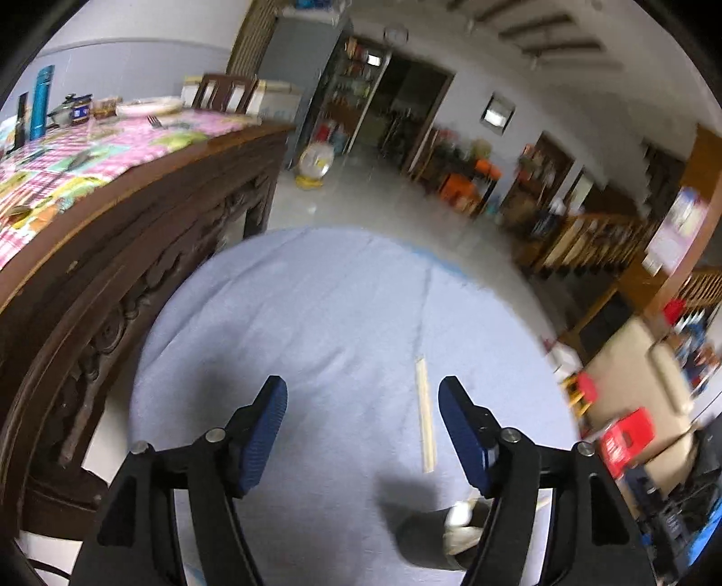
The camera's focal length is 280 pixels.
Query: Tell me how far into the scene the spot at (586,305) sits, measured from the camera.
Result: 215.5 cm
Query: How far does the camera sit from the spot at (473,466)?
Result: 7.4 cm
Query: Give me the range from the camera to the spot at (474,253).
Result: 273.2 cm
